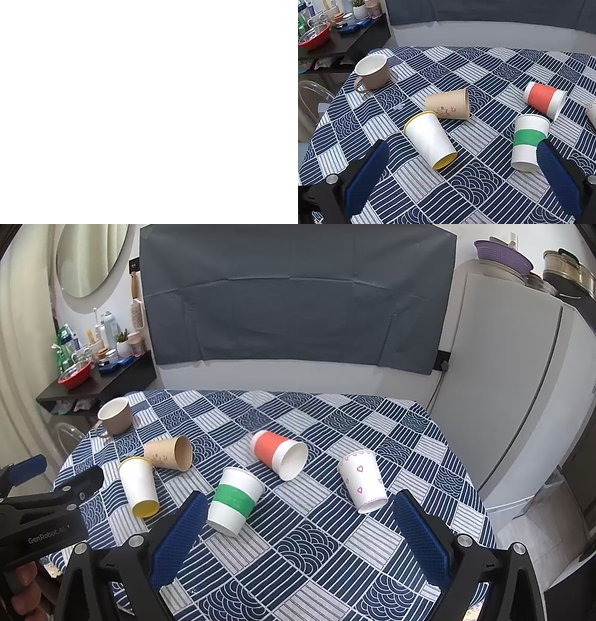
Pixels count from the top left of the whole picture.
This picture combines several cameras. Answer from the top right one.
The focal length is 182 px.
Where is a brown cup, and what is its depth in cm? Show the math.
Position in the image: (448, 104)
Opposite edges: (445, 92), (448, 118)
Size in the image = sqrt((448 - 445)**2 + (118 - 92)**2) = 26 px
Actual size ~ 5.4 cm
Distance = focal length * actual size / size in the image = 182 * 5.4 / 26 = 37.8 cm
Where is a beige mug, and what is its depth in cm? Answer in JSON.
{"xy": [372, 74], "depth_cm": 42.6}
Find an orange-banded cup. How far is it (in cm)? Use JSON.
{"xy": [545, 99], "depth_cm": 36.4}
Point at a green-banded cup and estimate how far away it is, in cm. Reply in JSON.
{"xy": [528, 141], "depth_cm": 28.6}
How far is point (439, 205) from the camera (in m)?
0.260
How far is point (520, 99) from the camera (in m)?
0.437
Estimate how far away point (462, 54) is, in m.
0.583
